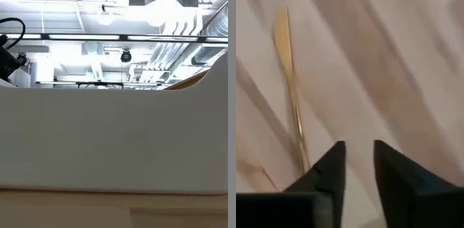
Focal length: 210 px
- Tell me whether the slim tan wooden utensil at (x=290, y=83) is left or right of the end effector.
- It's left for the slim tan wooden utensil at (x=290, y=83).
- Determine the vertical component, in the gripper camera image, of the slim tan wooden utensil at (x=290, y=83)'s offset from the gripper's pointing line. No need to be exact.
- 13mm up in the tool frame.
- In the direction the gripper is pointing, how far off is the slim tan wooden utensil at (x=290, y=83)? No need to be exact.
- About 105mm along the axis.
